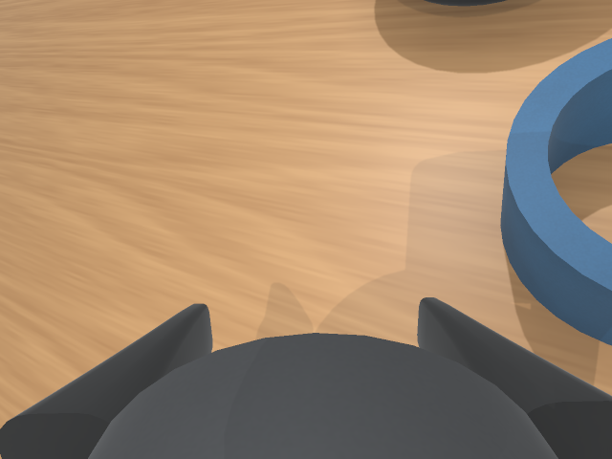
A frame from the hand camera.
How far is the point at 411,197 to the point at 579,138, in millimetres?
Straight line: 71 millimetres.

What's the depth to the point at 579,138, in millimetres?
164 millimetres from the camera.

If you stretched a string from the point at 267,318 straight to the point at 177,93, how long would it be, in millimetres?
About 194 millimetres apart.

